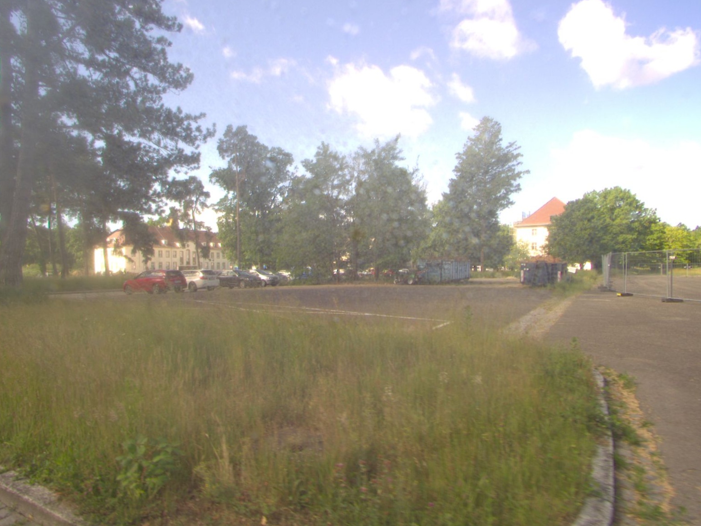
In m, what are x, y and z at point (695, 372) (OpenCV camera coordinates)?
(4.90, 1.51, 6.66)

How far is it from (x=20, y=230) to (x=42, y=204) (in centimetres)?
6122

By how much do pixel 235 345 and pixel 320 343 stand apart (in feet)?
3.94

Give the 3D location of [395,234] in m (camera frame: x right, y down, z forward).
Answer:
(3.03, -1.84, 30.90)

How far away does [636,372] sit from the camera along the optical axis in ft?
22.0

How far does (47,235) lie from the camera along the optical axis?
76.3 meters

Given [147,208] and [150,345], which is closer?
[150,345]

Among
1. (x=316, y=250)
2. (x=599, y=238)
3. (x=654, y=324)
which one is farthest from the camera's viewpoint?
(x=599, y=238)

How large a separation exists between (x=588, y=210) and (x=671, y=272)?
58244mm

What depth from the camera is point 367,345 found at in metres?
5.37

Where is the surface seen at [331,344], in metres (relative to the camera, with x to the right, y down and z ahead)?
(-0.24, 0.97, 5.50)

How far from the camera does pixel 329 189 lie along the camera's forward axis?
32.2 meters

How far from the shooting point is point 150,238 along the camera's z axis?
141 ft

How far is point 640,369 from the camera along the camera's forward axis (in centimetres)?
686

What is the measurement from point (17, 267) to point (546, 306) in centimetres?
2015

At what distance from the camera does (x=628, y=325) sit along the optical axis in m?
11.7

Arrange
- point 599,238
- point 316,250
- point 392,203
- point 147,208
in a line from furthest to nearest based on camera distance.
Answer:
point 599,238 → point 316,250 → point 392,203 → point 147,208

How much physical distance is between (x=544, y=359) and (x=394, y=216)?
2463 centimetres

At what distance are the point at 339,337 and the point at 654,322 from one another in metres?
10.5

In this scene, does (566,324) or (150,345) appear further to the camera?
(566,324)

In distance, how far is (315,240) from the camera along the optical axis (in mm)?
33861

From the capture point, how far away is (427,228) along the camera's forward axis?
3151 centimetres
